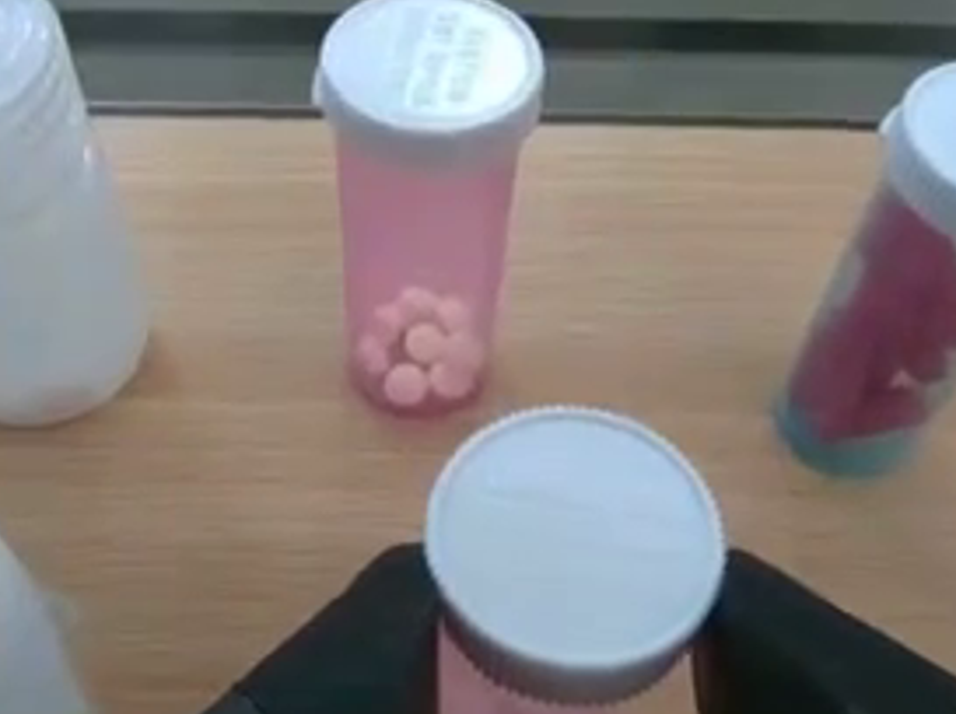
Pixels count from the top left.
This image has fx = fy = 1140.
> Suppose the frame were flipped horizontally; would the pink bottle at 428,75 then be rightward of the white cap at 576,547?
yes
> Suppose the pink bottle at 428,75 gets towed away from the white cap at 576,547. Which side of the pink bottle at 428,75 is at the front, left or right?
left
